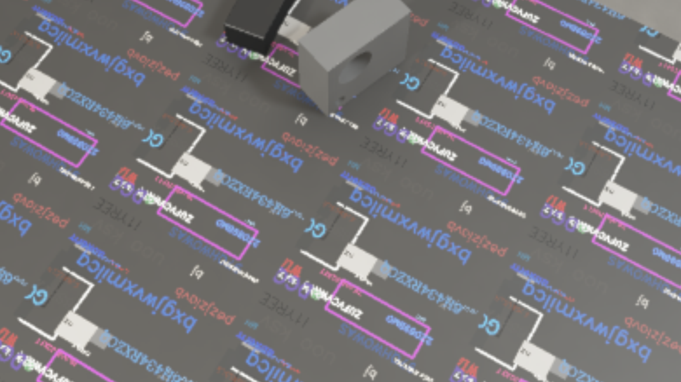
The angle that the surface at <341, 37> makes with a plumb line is 90 degrees.
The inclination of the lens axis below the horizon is 67 degrees.
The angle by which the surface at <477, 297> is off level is 0 degrees.
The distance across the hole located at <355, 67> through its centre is 1.7 inches.
